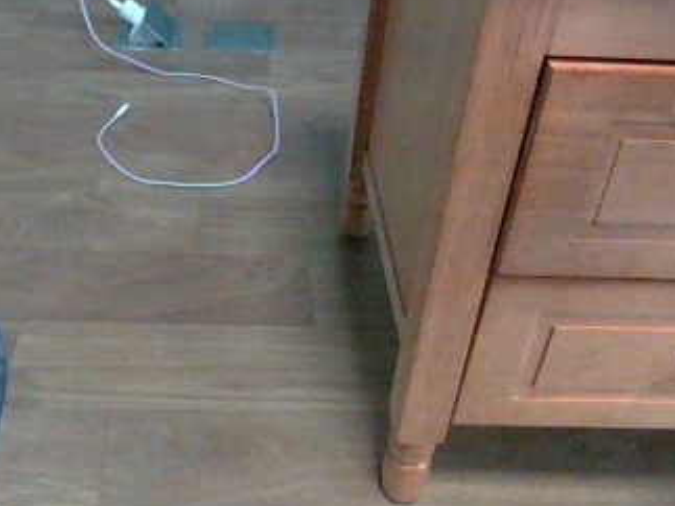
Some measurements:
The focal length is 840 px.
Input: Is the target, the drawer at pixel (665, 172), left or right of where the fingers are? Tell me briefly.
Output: Going by the photo, right.
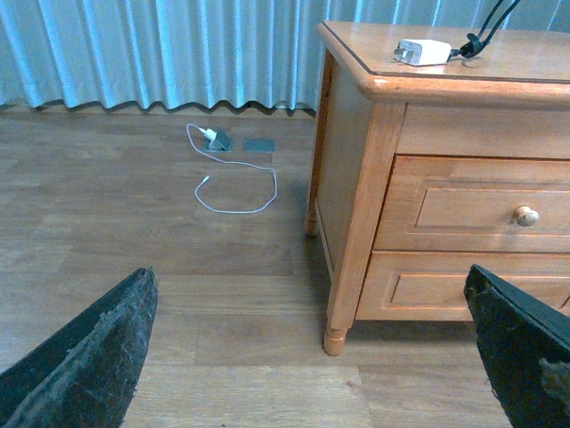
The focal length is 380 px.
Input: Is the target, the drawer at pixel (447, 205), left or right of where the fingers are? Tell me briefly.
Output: Going by the photo, right.
